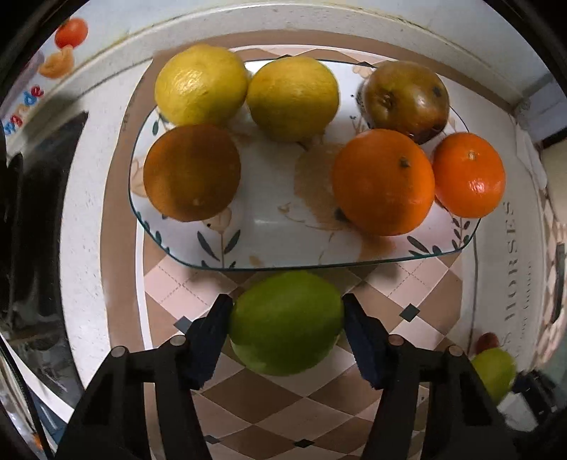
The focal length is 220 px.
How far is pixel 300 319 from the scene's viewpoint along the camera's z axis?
92 millimetres

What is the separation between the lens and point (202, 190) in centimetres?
9.3

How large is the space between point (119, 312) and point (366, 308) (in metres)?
0.192

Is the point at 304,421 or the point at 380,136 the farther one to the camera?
the point at 304,421

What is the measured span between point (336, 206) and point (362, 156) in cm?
4.5

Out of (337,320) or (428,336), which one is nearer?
(337,320)

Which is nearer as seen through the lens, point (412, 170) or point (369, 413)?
point (412, 170)

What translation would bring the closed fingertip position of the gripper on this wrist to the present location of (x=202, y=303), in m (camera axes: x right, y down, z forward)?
(-0.056, 0.008, 0.005)

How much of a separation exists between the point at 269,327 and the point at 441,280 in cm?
14.1

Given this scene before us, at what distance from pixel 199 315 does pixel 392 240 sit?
0.136m

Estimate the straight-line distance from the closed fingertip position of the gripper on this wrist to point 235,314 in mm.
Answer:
40

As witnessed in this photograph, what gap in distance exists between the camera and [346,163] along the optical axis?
0.326 ft

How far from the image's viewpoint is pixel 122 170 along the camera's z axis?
5.63 inches

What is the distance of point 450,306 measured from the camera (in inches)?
5.41

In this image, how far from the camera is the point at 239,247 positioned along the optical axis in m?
0.121

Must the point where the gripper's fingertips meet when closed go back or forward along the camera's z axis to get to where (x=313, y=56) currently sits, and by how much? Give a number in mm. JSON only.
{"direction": "forward", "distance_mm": 26}

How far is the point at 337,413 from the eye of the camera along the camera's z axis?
0.128 meters

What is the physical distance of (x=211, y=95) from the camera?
9.2cm

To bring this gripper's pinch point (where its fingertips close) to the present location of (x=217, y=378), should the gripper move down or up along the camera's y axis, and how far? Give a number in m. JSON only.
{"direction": "down", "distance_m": 0.066}

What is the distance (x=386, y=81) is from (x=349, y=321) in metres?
0.140

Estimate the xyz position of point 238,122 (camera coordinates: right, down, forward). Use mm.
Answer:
(-34, -86, 138)

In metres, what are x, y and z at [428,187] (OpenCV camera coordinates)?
(0.074, -0.027, 0.092)

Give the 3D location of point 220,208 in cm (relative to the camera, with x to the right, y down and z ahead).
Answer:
(-3.3, -1.7, 10.7)

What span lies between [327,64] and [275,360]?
20.3 cm

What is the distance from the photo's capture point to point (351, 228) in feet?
0.426
